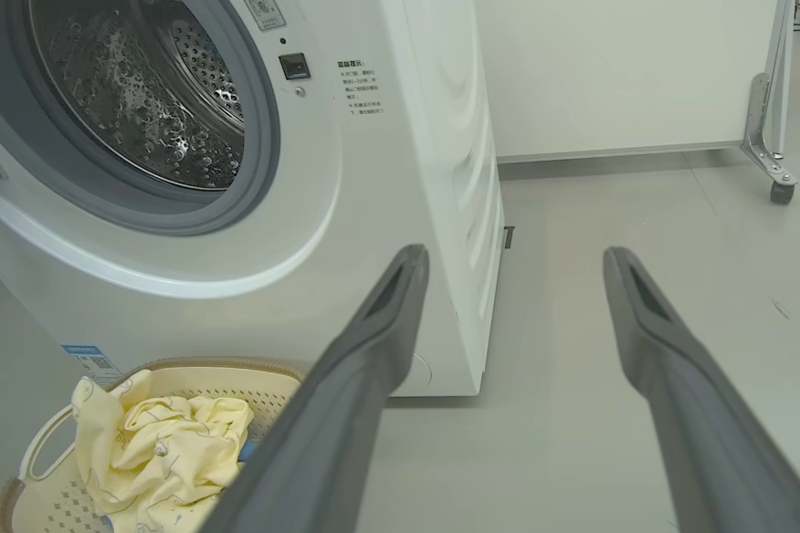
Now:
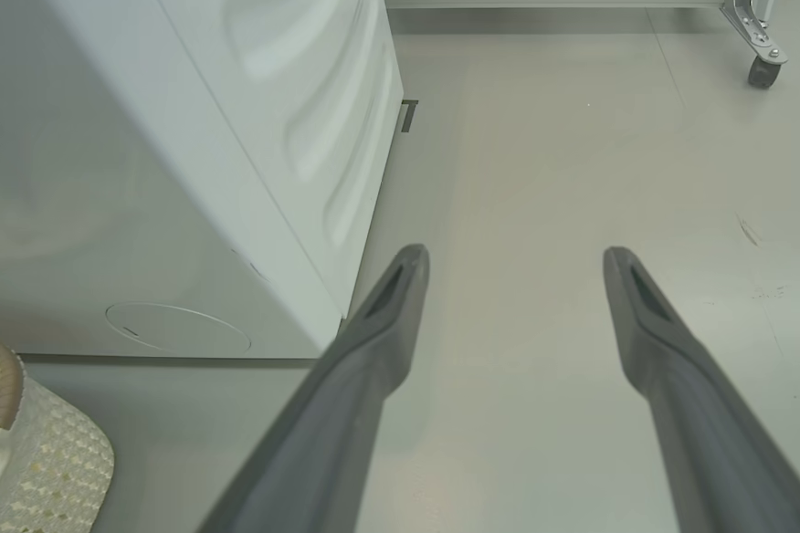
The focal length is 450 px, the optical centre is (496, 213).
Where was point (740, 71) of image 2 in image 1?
[763, 192]
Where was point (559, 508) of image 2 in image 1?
[654, 499]
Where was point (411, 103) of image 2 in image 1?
[510, 228]
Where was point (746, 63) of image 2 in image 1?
[767, 186]
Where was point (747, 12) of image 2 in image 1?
[762, 149]
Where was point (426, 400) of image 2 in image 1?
[547, 428]
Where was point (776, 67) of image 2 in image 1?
[790, 187]
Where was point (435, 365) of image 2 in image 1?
[550, 405]
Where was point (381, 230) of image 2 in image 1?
[499, 315]
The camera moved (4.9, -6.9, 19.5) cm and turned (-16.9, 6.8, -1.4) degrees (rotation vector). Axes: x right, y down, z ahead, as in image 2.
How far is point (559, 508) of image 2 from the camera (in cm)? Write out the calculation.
Match in image 1: (654, 499)
Lens distortion: small
Without the rotation = (654, 499) rotated by (16.9, -6.8, 1.4) degrees = (576, 335)
Disparity in y = 335 − 508 = -173 px
Pixels from centre = 335 − 213 = 122 px
Depth = (focal length × move down − pixels from centre × move ahead) ÷ disparity = (450 × (-6.9) − 122 × 19.5) ÷ (-173) = (-3105 − 2379) ÷ (-173) = -5484 ÷ (-173) = 31.7 cm
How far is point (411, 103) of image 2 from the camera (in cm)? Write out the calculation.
Match in image 1: (510, 228)
Lens distortion: small
Without the rotation = (510, 228) rotated by (16.9, -6.8, 1.4) degrees = (457, 92)
Disparity in x = 457 − 411 = 46 px
Pixels from centre = 457 − 496 = -39 px
Depth = (focal length × move right − pixels from centre × move ahead) ÷ disparity = (450 × 4.9 − (-39) × 19.5) ÷ 46 = (2205 − (-760.5)) ÷ 46 = 2965.5 ÷ 46 = 64.5 cm
